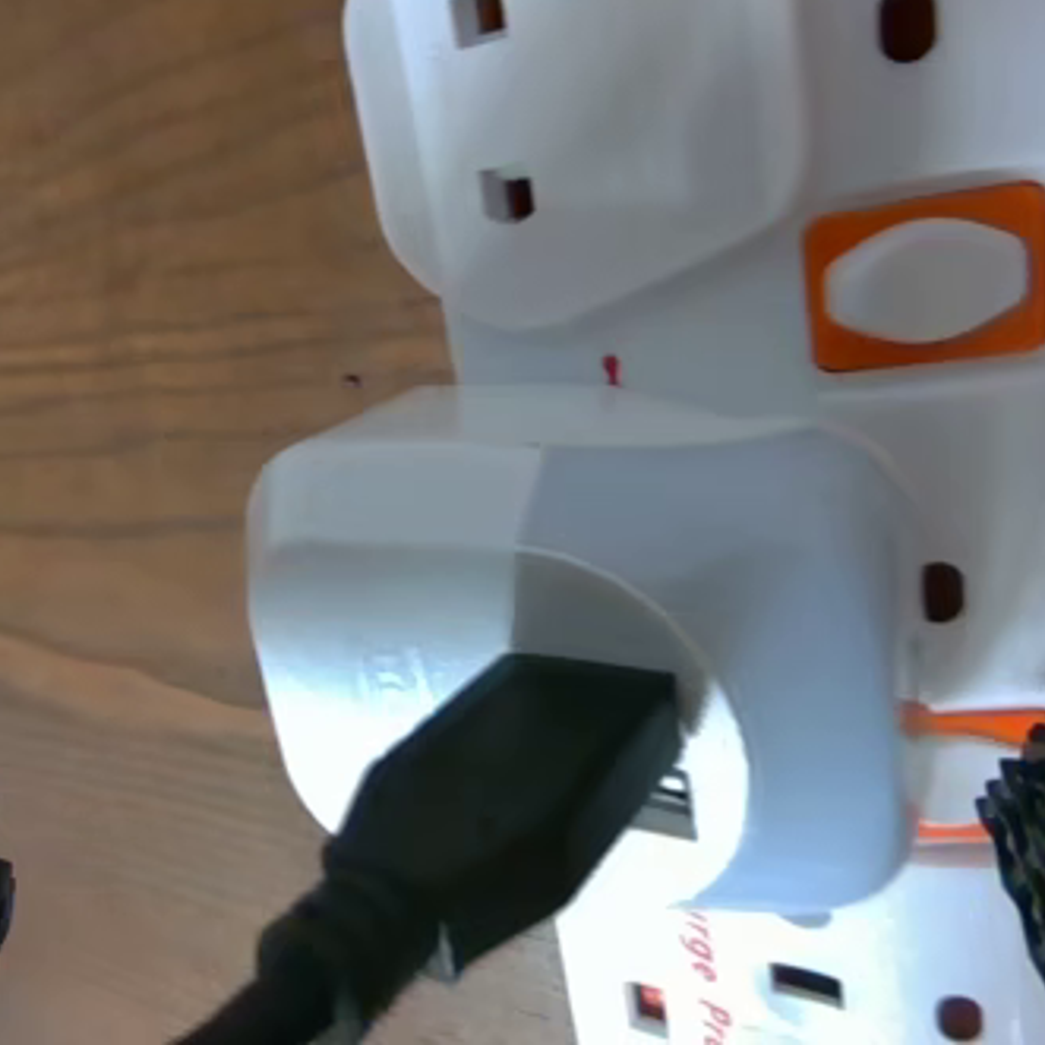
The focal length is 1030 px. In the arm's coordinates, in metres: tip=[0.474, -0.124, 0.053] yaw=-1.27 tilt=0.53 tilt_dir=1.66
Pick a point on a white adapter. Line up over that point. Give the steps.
White adapter: pixel (721, 112)
Spot straight below the gripper: (679, 591)
Offset right in the picture ≈ 0.010 m
Offset up in the picture ≈ 0.064 m
Picture right, in the arm's axes = (cos(yaw), sin(yaw)) = (cos(-1.27), sin(-1.27)) = (0.296, -0.955)
Picture up, in the arm's axes = (-sin(yaw), cos(yaw)) = (0.955, 0.296)
Move = offset right * picture right + offset up * picture up = 0.010 * (0.296, -0.955) + 0.064 * (0.955, 0.296) = (0.064, 0.009) m
Goal = tip + move = (0.474, -0.124) + (0.064, 0.009) = (0.538, -0.115) m
Distance to move = sqrt(0.064^2 + 0.009^2) = 0.065 m
Lined up before moving (within 0.02 m)? 0.065 >= 0.02, so no
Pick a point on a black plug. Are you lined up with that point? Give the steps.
Black plug: pixel (497, 806)
Spot straight below the gripper: (679, 591)
Offset right in the picture ≈ 0.014 m (measured in the arm's xy plane; from this camera angle, the point appears left of the landing spot)
Offset up in the picture ≈ 0.020 m (measured in the arm's xy plane; from this camera angle, the point appears below the landing spot)
Picture right, in the arm's axes = (cos(yaw), sin(yaw)) = (cos(-1.27), sin(-1.27)) = (0.296, -0.955)
Picture up, in the arm's axes = (-sin(yaw), cos(yaw)) = (0.955, 0.296)
Move = offset right * picture right + offset up * picture up = 0.014 * (0.296, -0.955) + 0.020 * (0.955, 0.296) = (0.023, -0.007) m
Goal = tip + move = (0.474, -0.124) + (0.023, -0.007) = (0.497, -0.131) m
Distance to move = sqrt(0.023^2 + (-0.007)^2) = 0.024 m
Lined up (within 0.02 m)? 0.024 >= 0.02, so no
